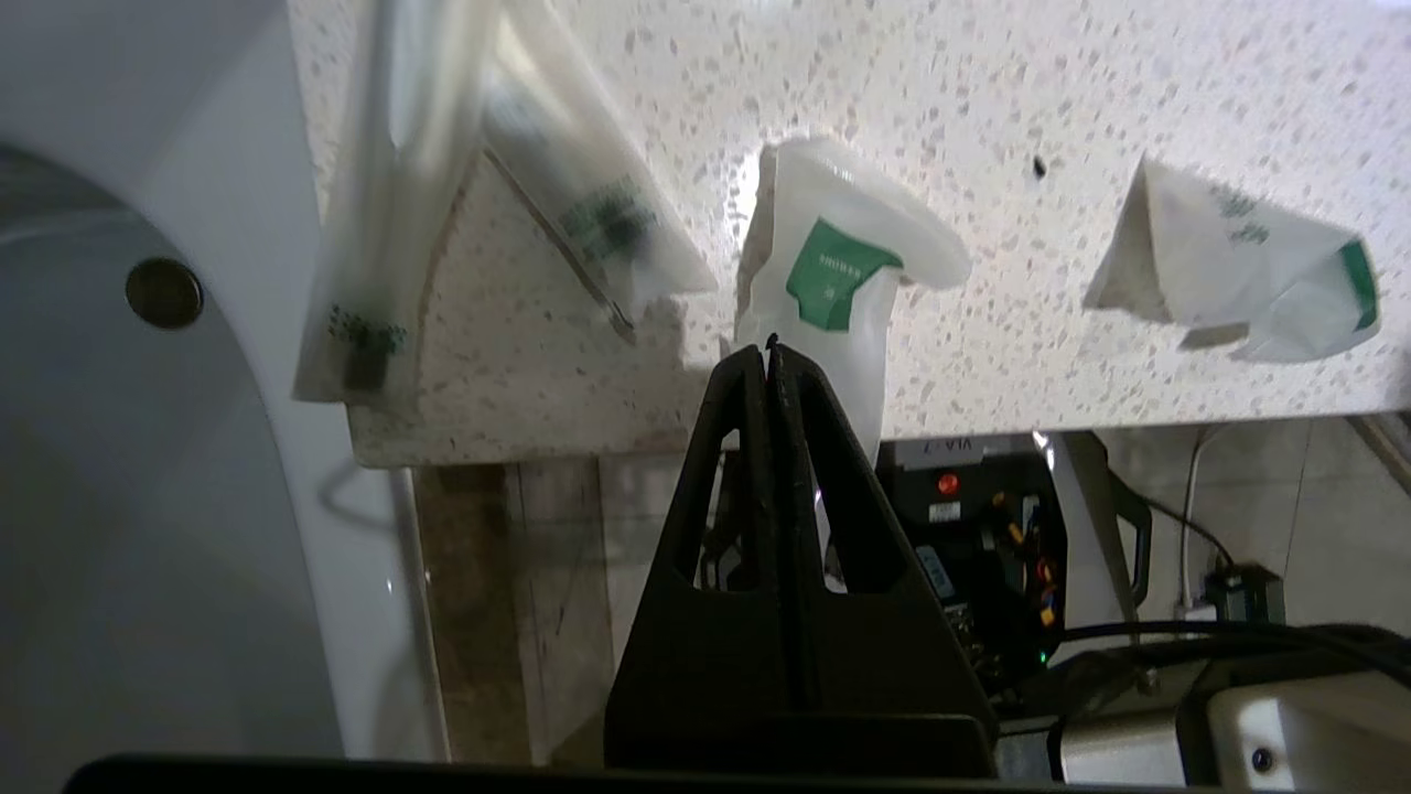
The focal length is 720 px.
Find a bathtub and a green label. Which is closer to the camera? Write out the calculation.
Bathtub: pixel (213, 608), depth ≈ 92.3 cm
Green label: pixel (835, 266), depth ≈ 19.3 cm
Depths: 19.3 < 92.3
Closer: green label
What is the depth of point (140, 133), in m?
0.405
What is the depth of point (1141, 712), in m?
0.307
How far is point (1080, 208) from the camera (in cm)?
23.0
